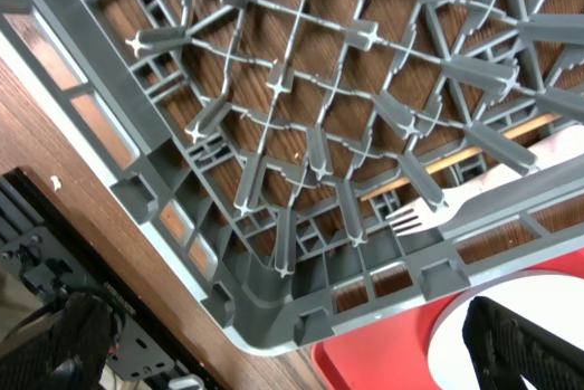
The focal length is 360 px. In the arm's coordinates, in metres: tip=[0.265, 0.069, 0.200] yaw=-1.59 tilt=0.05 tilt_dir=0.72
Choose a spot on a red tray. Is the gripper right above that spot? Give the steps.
Red tray: pixel (373, 358)
Where the gripper would land: (294, 129)
Offset right in the picture ≈ 0.092 m
Offset up in the picture ≈ -0.258 m
Picture right, in the arm's axes = (cos(yaw), sin(yaw)) = (cos(-1.59), sin(-1.59)) = (-0.019, -1.000)
Picture up, in the arm's axes = (-sin(yaw), cos(yaw)) = (1.000, -0.019)
Move = offset right · picture right + offset up · picture up = 0.092 · (-0.019, -1.000) + (-0.258) · (1.000, -0.019) = (-0.260, -0.087) m
Target = tip + move = (0.265, 0.069) + (-0.260, -0.087) = (0.005, -0.018) m
Length of the move = √((-0.260)² + (-0.087)²) = 0.274 m
Lined up (within 0.02 m)? 0.274 ≥ 0.02, so no
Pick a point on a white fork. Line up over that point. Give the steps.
White fork: pixel (413, 218)
Where the gripper would land: (294, 129)
Offset right in the picture ≈ 0.092 m
Offset up in the picture ≈ -0.060 m
Picture right, in the arm's axes = (cos(yaw), sin(yaw)) = (cos(-1.59), sin(-1.59)) = (-0.019, -1.000)
Picture up, in the arm's axes = (-sin(yaw), cos(yaw)) = (1.000, -0.019)
Move = offset right · picture right + offset up · picture up = 0.092 · (-0.019, -1.000) + (-0.060) · (1.000, -0.019) = (-0.062, -0.091) m
Target = tip + move = (0.265, 0.069) + (-0.062, -0.091) = (0.203, -0.022) m
Length of the move = √((-0.062)² + (-0.091)²) = 0.110 m
Already lined up (within 0.02 m)? 0.110 ≥ 0.02, so no
